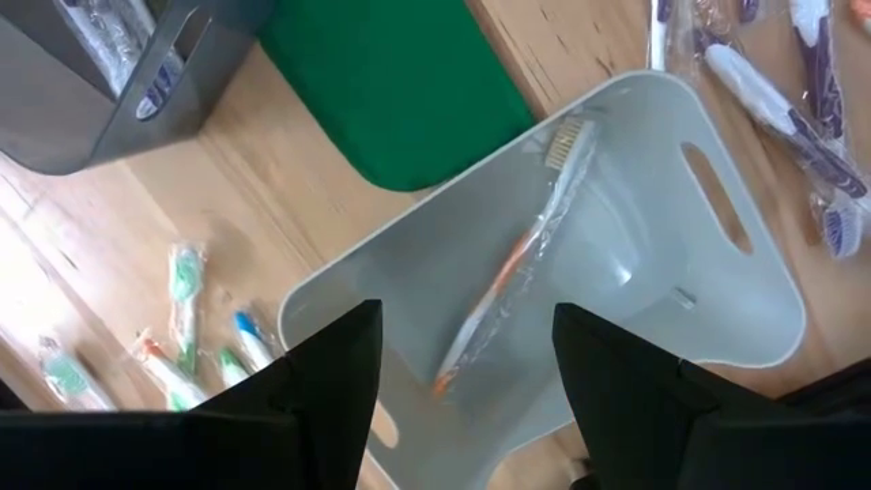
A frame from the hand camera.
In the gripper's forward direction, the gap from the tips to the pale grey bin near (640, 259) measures 14.1 cm.
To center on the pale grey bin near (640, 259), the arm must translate right.
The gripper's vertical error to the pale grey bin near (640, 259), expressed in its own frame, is 3.7 cm down.
